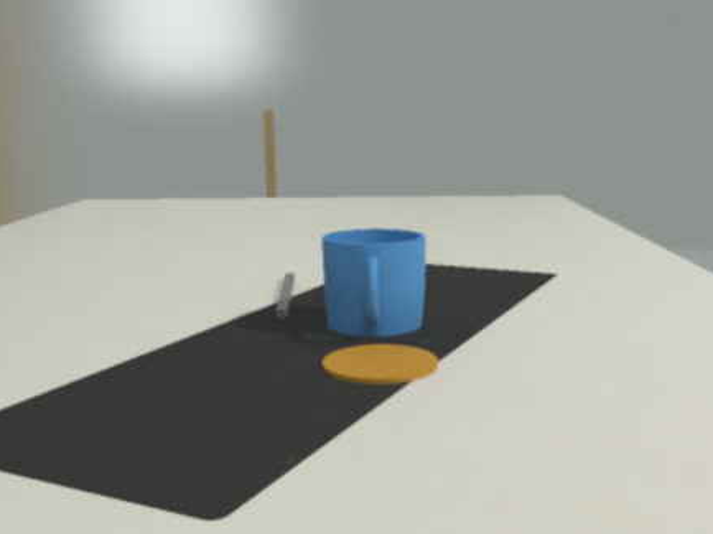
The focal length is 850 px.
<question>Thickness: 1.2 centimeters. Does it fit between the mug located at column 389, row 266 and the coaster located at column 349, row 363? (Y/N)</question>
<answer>Y</answer>
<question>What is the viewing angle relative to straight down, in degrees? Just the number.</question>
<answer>79</answer>
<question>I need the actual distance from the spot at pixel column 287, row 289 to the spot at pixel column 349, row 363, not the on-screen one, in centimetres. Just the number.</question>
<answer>26.7</answer>
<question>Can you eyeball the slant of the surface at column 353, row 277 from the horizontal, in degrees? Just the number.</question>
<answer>88</answer>
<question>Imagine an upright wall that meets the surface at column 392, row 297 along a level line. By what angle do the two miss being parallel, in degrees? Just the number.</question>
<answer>3</answer>
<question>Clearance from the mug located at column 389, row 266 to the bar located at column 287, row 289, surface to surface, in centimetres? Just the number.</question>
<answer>4.5</answer>
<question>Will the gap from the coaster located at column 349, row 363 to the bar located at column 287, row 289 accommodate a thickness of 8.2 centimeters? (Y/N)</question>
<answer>Y</answer>
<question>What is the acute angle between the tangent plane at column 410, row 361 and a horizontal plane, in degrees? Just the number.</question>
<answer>0</answer>
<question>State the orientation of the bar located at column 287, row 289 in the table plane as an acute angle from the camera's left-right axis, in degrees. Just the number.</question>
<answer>88</answer>
